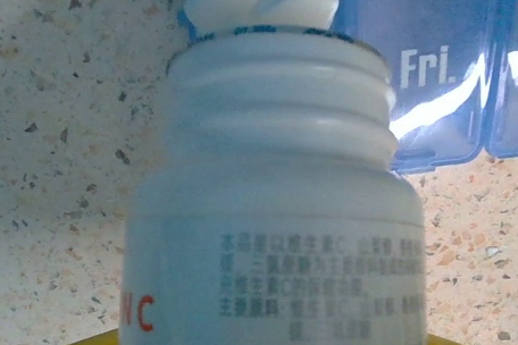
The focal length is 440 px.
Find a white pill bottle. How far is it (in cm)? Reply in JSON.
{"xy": [273, 309], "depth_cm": 4.9}
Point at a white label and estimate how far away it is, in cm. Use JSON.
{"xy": [273, 333], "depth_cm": 4.9}
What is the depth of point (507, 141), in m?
0.090
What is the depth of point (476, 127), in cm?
8.8
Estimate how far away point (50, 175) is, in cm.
11.0
